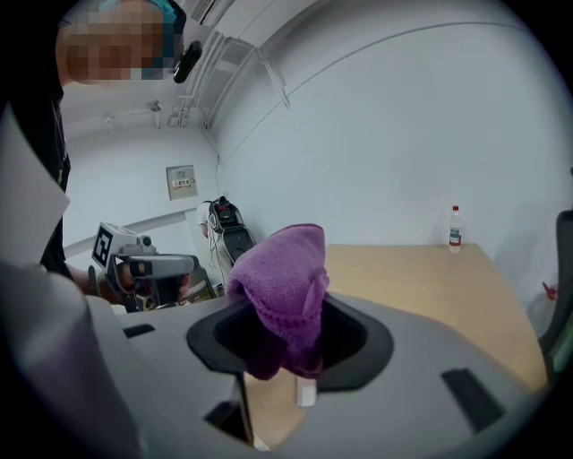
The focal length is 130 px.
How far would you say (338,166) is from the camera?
34.54 inches

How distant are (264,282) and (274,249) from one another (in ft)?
0.081

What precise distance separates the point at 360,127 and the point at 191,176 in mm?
2480

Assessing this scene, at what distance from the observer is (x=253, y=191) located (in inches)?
65.52

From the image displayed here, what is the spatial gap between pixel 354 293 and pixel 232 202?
2231 millimetres

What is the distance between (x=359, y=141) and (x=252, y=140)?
1261 millimetres

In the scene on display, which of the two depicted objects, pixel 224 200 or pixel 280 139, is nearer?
pixel 280 139

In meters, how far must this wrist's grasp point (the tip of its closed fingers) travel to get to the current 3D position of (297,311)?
0.026

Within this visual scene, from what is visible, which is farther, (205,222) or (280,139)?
(205,222)

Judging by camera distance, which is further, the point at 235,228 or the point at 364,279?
the point at 235,228

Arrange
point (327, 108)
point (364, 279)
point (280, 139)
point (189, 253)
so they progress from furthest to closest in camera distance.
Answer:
point (189, 253) > point (280, 139) > point (327, 108) > point (364, 279)

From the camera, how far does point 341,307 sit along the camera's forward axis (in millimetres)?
73

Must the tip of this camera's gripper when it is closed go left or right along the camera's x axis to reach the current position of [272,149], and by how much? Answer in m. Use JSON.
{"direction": "left", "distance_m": 0.168}

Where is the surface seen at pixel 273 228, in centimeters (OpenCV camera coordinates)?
(-19.0, 2.6, 157.0)

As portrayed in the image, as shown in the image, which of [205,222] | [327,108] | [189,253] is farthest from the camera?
[189,253]

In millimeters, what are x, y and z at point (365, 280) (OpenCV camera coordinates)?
(330, 236, 519)

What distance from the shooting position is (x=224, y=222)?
133.8cm

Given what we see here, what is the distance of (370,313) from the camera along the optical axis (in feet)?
0.200

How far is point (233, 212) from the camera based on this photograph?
1.460 metres

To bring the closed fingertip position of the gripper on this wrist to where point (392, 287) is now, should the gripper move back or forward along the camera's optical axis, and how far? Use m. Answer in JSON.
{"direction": "forward", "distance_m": 0.311}

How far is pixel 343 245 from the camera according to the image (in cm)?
98.9

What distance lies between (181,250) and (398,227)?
2.671 metres

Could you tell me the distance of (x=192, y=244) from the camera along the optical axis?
1.925 metres

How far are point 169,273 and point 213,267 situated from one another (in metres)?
1.508

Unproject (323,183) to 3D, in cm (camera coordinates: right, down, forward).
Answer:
(26.1, -32.8, 99.7)

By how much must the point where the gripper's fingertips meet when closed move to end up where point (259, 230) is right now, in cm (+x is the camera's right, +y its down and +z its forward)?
(-41.0, 1.4, 170.4)

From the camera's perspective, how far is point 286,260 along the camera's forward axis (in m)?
0.095
